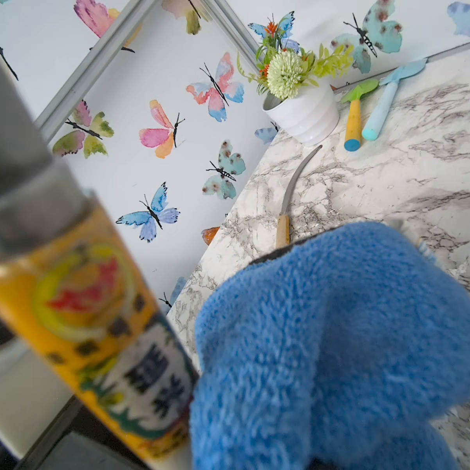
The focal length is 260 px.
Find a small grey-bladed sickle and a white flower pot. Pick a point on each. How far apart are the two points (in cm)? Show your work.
Small grey-bladed sickle: pixel (294, 178), depth: about 52.6 cm
White flower pot: pixel (307, 114), depth: about 48.2 cm
Gap in the image plane: about 10.2 cm
Depth gap = 52.6 - 48.2 = 4.4 cm
Straight-line distance = sqrt(gap in the image plane^2 + depth gap^2) = sqrt(10.2^2 + 4.4^2) = 11.1 cm
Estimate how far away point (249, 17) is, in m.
0.62
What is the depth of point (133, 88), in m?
0.58
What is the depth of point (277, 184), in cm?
57.1
